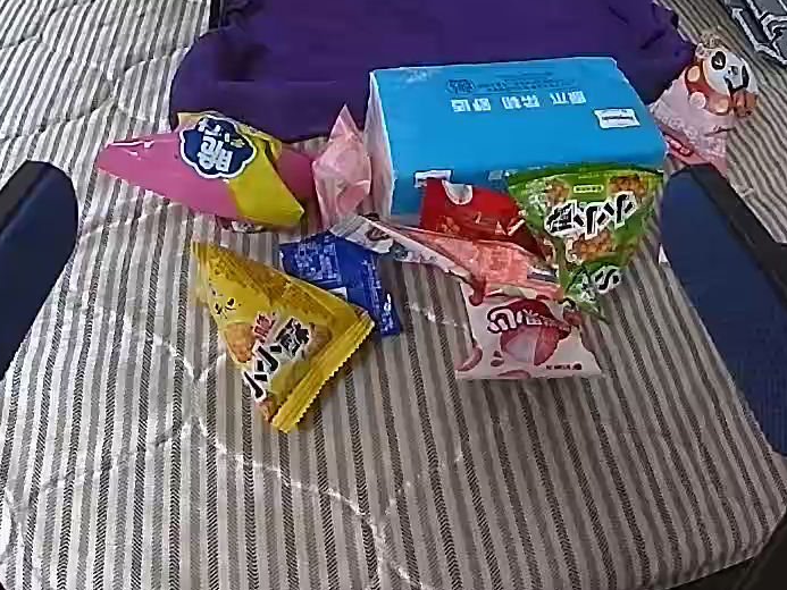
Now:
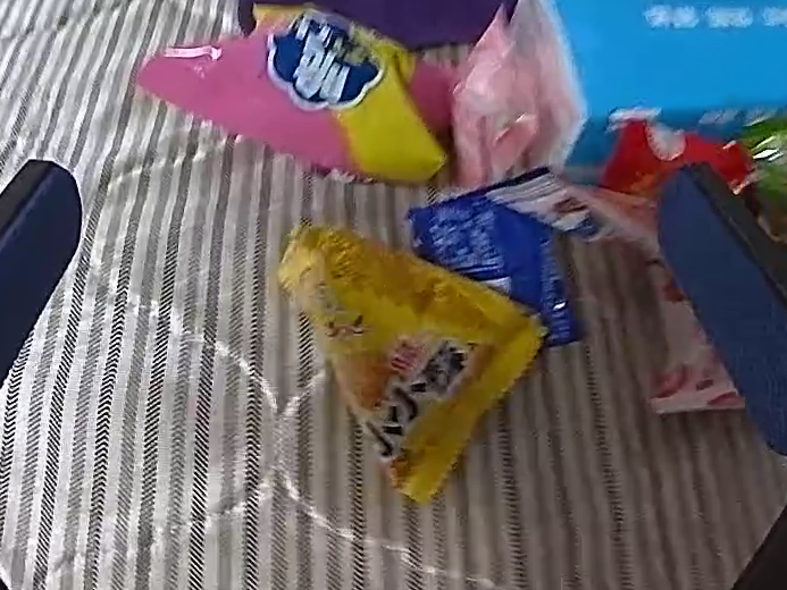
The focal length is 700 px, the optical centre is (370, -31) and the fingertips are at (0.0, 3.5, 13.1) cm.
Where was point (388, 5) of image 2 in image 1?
[282, 109]
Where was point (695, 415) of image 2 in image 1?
[495, 383]
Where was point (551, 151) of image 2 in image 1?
[380, 203]
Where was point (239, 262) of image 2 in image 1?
[169, 285]
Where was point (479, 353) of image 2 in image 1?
[319, 331]
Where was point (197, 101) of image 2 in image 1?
[136, 176]
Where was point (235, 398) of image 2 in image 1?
[166, 372]
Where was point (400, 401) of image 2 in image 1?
[263, 356]
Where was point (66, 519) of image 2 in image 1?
[53, 454]
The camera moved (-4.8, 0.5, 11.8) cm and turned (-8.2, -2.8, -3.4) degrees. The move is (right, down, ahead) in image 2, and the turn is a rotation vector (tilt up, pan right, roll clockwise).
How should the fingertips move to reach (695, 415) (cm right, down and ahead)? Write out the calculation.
In image 1: (495, 383)
Lens distortion: too large to triangulate
Estimated depth: about 18.4 cm
Right of the camera: about 11.1 cm
Down from the camera: about 15.3 cm
From the fingertips = (right, down, depth) - fingertips = (11.1, 15.3, 18.4) - (0.0, 3.5, 13.1) = (11.1, 11.8, 5.3) cm
Would closing now pinch that exact spot? no
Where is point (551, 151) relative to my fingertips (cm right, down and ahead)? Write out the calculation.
In image 1: (380, 203)
Lens distortion: small
Corrected for the turn = (380, 203) rotated by (8.2, 2.8, 3.4) degrees = (403, 97)
Disparity in x = 403 - 551 = -148 px
Pixels from centre = 403 - 370 = 33 px
Depth = (focal length * move right - pixels from centre * move ahead) / disparity = (700 * (-4.8) - 33 * 11.8) / (-148) = (-3360 - 389.4) / (-148) = -3749.4 / (-148) = 25.3 cm
Right of the camera: about 6.9 cm
Down from the camera: about 6.9 cm
From the fingertips = (right, down, depth) - fingertips = (6.9, 6.9, 25.3) - (0.0, 3.5, 13.1) = (6.9, 3.4, 12.2) cm
Would closing now pinch that exact spot? no
